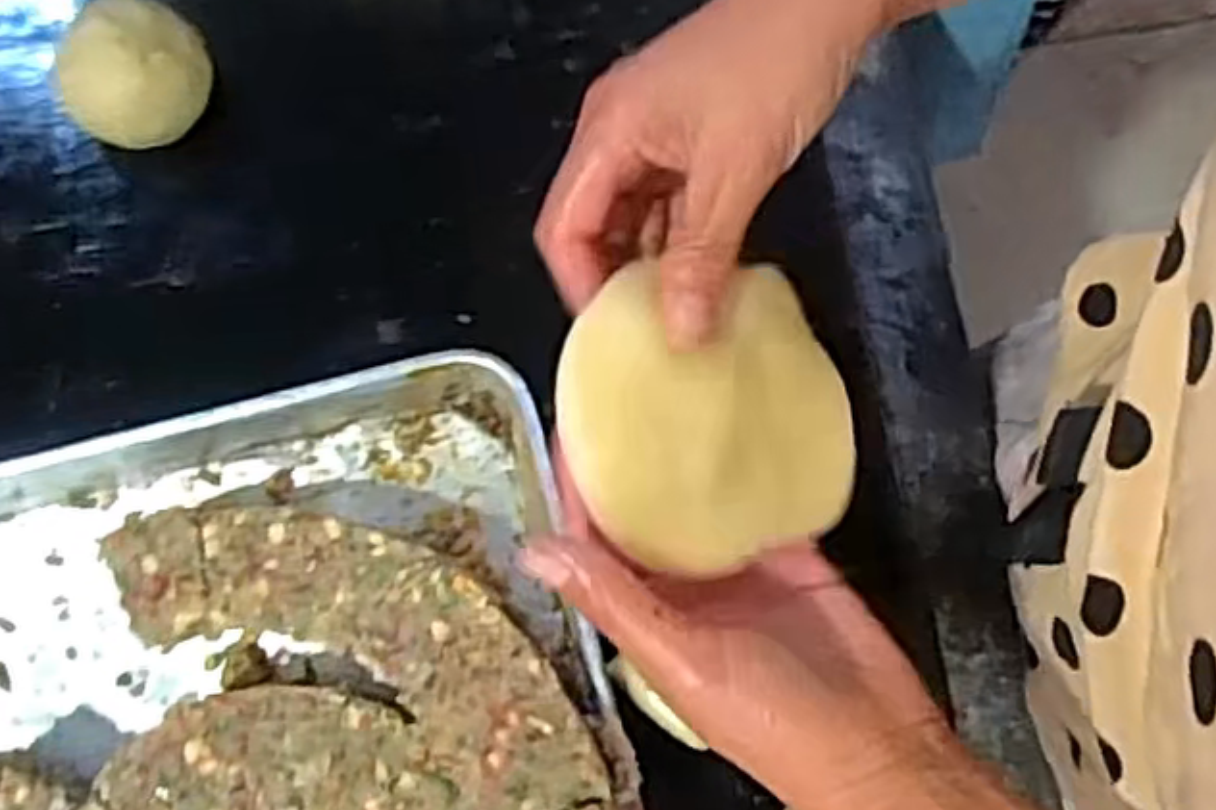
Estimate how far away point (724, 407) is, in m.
0.374
